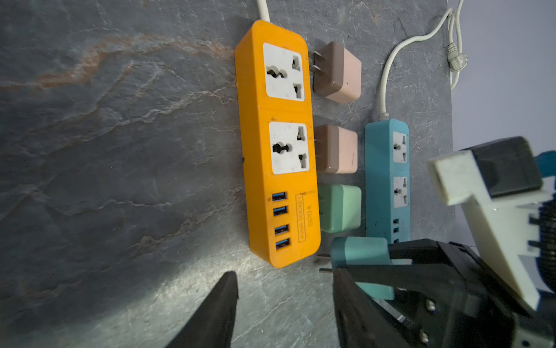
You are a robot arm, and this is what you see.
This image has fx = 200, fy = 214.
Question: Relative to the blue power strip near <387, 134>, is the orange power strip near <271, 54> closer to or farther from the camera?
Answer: closer

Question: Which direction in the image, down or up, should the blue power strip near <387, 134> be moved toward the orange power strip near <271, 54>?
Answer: up

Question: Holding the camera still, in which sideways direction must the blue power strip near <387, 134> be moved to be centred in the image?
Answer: left

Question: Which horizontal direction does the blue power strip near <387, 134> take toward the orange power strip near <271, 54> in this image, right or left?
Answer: left

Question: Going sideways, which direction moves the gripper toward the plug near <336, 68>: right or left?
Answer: right

